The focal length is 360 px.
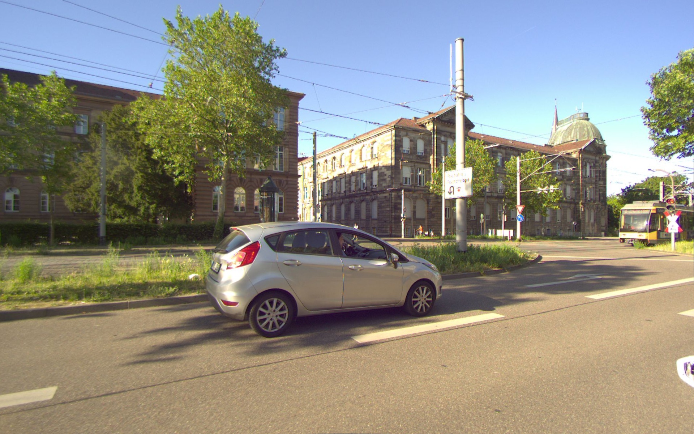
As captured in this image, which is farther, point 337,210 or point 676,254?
point 337,210

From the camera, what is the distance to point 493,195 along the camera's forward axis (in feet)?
200

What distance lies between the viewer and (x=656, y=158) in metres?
30.0

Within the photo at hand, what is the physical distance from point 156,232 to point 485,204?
51.1 metres

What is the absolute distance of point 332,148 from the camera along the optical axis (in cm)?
6645

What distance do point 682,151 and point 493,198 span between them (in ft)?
118

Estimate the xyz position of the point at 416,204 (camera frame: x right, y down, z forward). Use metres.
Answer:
(10.06, -2.16, 53.17)

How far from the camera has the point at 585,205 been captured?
244ft

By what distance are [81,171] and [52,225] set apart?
1801cm

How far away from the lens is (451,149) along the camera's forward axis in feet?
154

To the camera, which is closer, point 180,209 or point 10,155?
point 10,155

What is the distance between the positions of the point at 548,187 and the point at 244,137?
35.6 metres

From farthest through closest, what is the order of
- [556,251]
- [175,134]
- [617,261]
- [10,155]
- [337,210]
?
1. [337,210]
2. [175,134]
3. [10,155]
4. [556,251]
5. [617,261]

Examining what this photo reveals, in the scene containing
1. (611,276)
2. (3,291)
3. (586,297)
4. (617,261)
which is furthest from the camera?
(617,261)

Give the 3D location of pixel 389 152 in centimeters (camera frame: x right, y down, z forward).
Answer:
(571, -929, 5116)

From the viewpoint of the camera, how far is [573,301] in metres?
7.01

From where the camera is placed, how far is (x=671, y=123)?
25.4 metres

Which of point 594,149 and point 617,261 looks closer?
point 617,261

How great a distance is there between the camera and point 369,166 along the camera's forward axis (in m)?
56.2

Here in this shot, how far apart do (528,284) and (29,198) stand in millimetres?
52375

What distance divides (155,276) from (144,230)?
20957 mm

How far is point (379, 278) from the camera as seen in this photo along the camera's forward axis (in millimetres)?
5357

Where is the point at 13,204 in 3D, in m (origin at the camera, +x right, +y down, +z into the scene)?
(-40.57, -1.69, 42.96)
